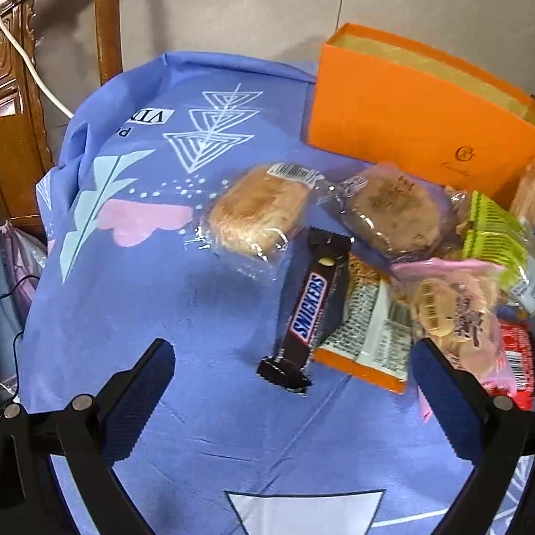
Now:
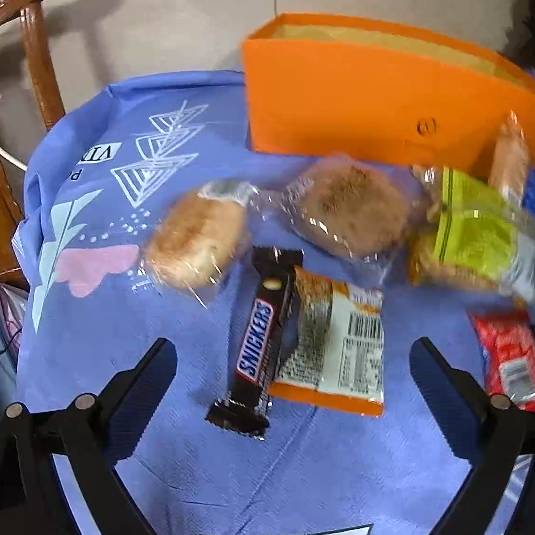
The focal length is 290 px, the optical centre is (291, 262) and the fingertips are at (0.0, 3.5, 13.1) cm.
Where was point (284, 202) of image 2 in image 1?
[339, 194]
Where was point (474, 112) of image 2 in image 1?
[507, 150]
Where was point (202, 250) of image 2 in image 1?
[272, 219]
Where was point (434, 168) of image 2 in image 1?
[465, 190]
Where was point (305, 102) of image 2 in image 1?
[366, 111]
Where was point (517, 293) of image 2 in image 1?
[522, 305]
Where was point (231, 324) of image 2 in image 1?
[283, 291]
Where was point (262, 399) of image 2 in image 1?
[309, 360]
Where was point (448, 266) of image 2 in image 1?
[469, 274]
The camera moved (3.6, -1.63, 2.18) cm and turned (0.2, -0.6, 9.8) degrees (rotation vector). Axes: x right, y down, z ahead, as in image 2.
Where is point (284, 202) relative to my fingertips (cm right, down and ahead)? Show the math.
Match in image 1: (339, 194)
Lens distortion: small
Corrected for the turn = (339, 194) rotated by (-0.2, 0.6, -9.8) degrees = (330, 188)
Shift in x = 330 − 284 = 46 px
Pixels from centre = 330 − 291 = 39 px
Depth = (focal length × move right − pixels from centre × move ahead) ÷ shift = (290 × 3.6 − 39 × 2.18) ÷ 46 = (1044 − 85.02) ÷ 46 = 958.98 ÷ 46 = 20.8 cm
Right of the camera = (x − centre x) × depth ÷ focal length = (284 − 291) × 20.8 ÷ 290 = -0.5 cm
Down from the camera = (y − centre y) × depth ÷ focal length = (202 − 262) × 20.8 ÷ 290 = -4.3 cm
From the fingertips = (right, down, depth) − fingertips = (-0.5, -4.3, 20.8) − (0.0, 3.5, 13.1) = (-0.5, -7.8, 7.7) cm
If I closed now, would that point be between the fingertips? no
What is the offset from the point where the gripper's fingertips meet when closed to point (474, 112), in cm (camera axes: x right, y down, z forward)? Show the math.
Match in image 1: (507, 150)
Lens distortion: too large to triangulate
Estimated depth ≈ 18.8 cm
Right of the camera ≈ 15.7 cm
Down from the camera ≈ -12.8 cm
From the fingertips = (right, down, depth) − fingertips = (15.7, -12.8, 18.8) − (0.0, 3.5, 13.1) = (15.7, -16.3, 5.7) cm
If I closed now, would that point be between the fingertips? no
